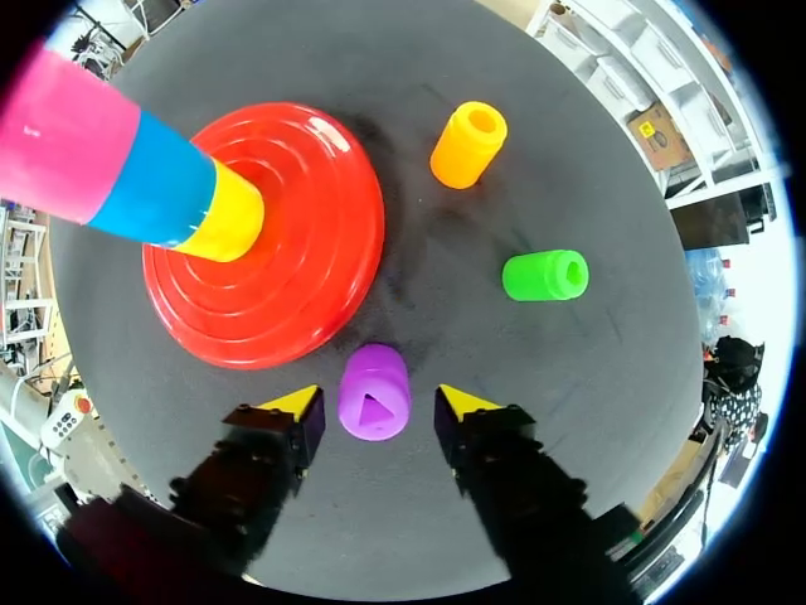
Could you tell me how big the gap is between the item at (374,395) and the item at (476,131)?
9.5 cm.
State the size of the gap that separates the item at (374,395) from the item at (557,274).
7.0 cm.
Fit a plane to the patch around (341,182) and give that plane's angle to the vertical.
87°.
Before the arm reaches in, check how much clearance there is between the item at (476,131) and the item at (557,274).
4.7 cm.
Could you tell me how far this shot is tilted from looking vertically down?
4°.
